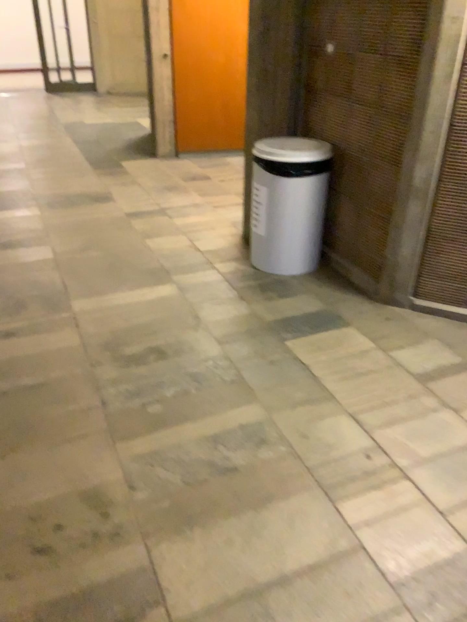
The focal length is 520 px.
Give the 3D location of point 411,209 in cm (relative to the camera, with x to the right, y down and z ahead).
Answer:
(88, -47, 258)

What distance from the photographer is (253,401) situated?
2160 millimetres

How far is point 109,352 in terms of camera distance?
246 cm

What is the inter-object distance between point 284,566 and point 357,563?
0.21 m

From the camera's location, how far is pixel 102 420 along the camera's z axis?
80.7 inches

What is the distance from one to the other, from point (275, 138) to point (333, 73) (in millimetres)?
520

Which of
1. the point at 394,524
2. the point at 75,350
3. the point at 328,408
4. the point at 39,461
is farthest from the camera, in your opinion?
the point at 75,350

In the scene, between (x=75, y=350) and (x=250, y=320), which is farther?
(x=250, y=320)

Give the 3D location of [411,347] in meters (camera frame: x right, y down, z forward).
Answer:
(0.86, 0.21, 2.51)

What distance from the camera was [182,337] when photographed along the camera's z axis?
101 inches

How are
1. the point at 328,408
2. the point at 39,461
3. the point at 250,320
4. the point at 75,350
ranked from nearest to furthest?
the point at 39,461, the point at 328,408, the point at 75,350, the point at 250,320

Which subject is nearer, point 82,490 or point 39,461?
point 82,490

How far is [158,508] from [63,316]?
1.39 m

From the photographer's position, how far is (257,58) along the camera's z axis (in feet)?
10.3

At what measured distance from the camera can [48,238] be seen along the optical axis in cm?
370

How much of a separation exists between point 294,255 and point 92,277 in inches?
48.1

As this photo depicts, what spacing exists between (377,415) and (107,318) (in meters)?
1.44

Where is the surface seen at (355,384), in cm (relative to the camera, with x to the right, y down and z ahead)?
(53, 35, 226)

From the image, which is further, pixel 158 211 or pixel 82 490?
pixel 158 211

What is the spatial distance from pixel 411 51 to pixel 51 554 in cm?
250

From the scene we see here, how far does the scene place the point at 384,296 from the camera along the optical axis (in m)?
2.86

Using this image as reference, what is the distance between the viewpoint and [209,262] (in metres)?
3.35

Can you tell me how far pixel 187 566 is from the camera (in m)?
1.50
